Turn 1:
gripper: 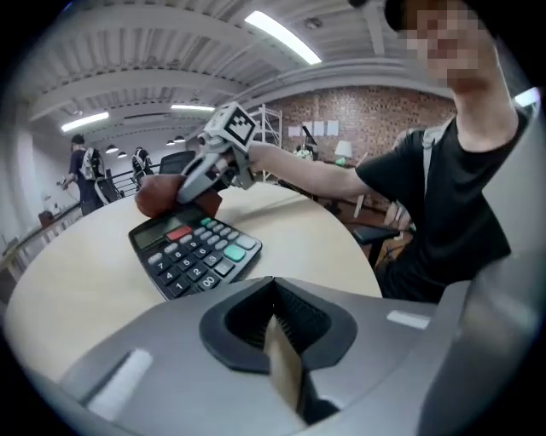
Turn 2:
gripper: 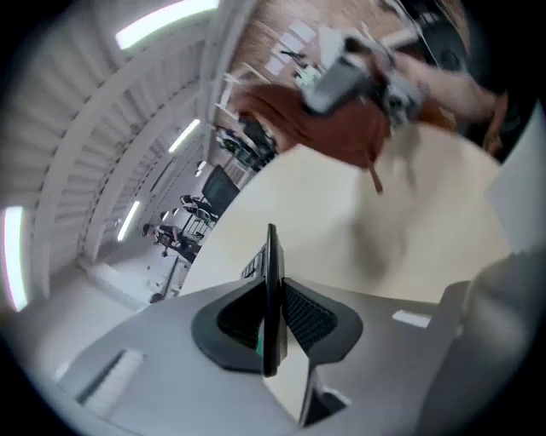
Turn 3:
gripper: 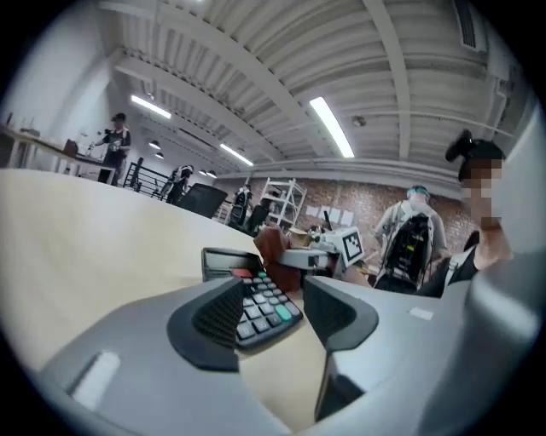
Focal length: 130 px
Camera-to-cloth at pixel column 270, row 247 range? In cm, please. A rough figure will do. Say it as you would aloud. twenty centimetres
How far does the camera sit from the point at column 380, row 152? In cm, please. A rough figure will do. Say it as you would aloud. two hundred eight centimetres
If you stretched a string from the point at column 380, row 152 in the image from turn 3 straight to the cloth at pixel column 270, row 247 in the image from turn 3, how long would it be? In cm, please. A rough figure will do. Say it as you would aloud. three hundred thirty centimetres
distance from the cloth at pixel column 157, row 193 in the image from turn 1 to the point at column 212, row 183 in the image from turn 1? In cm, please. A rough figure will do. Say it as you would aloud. nine centimetres
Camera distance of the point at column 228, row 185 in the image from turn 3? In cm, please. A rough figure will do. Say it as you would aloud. five hundred thirty-four centimetres
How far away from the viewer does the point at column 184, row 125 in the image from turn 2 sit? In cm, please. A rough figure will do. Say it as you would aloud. three hundred twenty-two centimetres
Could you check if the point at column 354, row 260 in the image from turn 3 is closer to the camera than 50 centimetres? yes
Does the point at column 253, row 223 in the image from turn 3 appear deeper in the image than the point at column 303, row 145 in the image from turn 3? no
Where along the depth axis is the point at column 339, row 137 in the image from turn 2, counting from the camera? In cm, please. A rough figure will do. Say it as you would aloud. twelve centimetres
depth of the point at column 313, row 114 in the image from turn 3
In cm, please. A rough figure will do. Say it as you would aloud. two hundred three centimetres
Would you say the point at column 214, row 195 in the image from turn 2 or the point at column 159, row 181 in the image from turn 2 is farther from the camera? the point at column 159, row 181 in the image from turn 2
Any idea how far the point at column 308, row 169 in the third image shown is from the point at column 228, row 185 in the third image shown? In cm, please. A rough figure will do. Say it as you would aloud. three hundred forty-seven centimetres
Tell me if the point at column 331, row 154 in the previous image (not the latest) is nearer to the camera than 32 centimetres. yes
